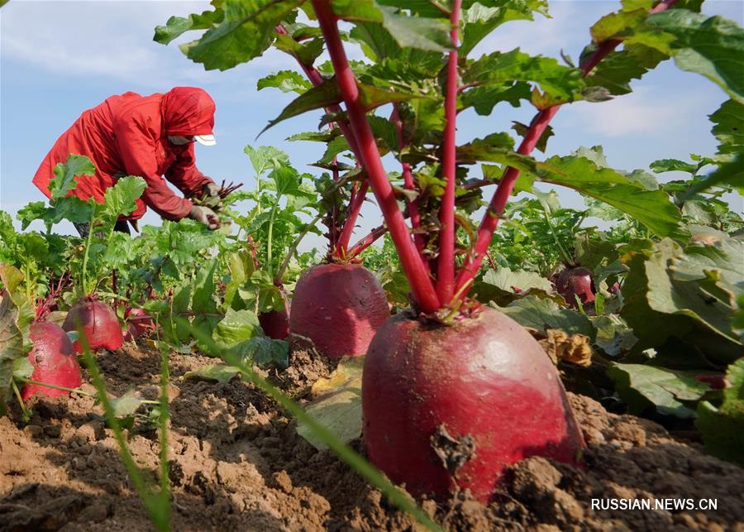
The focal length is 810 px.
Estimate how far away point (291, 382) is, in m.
0.634
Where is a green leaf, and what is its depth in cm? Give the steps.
Position in the image: (613, 192)
Endpoints: (546, 160), (679, 222)
Apparent size = sqrt((679 - 546)^2 + (222 - 160)^2) = 147 px
Actual size ≈ 9.1 cm
Distance = focal length * actual size / apparent size = 810 * 9.1 / 147 = 50.1 cm
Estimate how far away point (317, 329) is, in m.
0.654
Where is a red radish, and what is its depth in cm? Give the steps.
Position in the image: (461, 404)
Endpoints: (362, 394), (570, 412)
Apparent size = sqrt((570 - 362)^2 + (412 - 394)^2) = 209 px
Actual size ≈ 11.0 cm
Distance = focal length * actual size / apparent size = 810 * 11.0 / 209 = 42.6 cm
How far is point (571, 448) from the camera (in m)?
0.426
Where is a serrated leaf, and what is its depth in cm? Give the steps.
Position in the image: (525, 71)
Endpoints: (467, 65), (583, 82)
Apparent size = sqrt((583 - 467)^2 + (82 - 65)^2) = 117 px
Actual size ≈ 6.2 cm
Distance = focal length * actual size / apparent size = 810 * 6.2 / 117 = 42.9 cm
